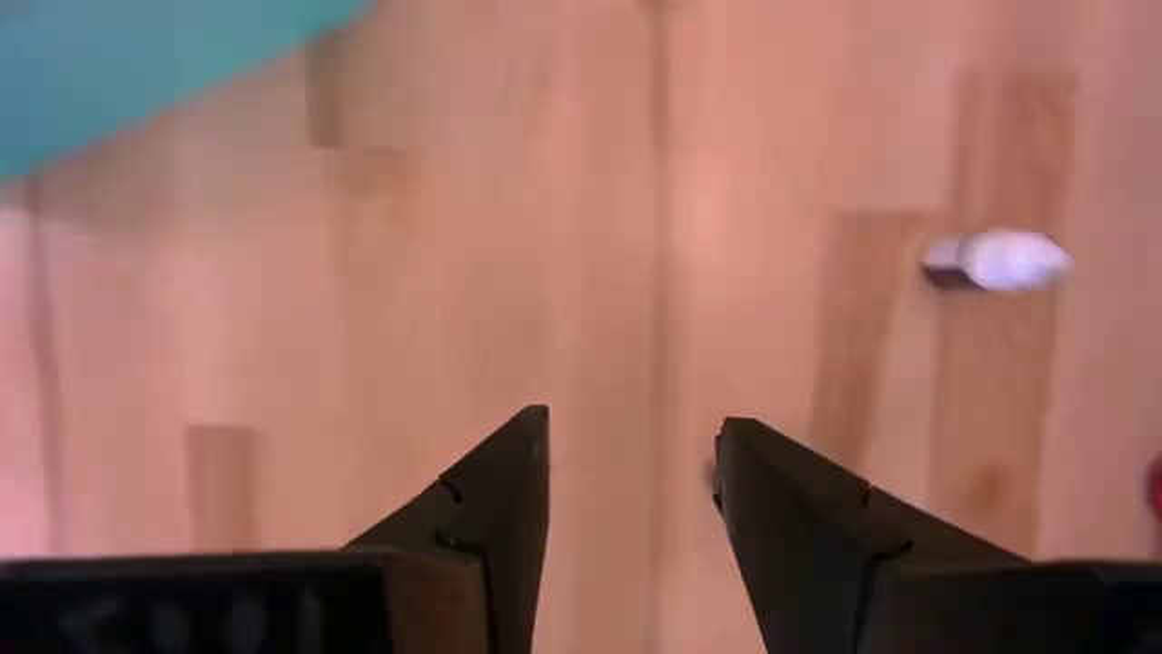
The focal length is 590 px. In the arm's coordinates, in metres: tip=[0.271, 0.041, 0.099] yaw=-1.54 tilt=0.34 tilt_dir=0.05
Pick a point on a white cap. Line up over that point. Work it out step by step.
White cap: pixel (1010, 260)
Where the gripper would land: (617, 386)
Offset right in the picture ≈ 0.111 m
Offset up in the picture ≈ 0.041 m
Picture right, in the arm's axes = (cos(yaw), sin(yaw)) = (cos(-1.54), sin(-1.54)) = (0.031, -1.000)
Picture up, in the arm's axes = (-sin(yaw), cos(yaw)) = (1.000, 0.031)
Move = offset right * picture right + offset up * picture up = 0.111 * (0.031, -1.000) + 0.041 * (1.000, 0.031) = (0.044, -0.110) m
Goal = tip + move = (0.271, 0.041) + (0.044, -0.110) = (0.315, -0.069) m
Distance to move = sqrt(0.044^2 + (-0.110)^2) = 0.118 m
Lined up already (within 0.02 m)? 0.118 >= 0.02, so no
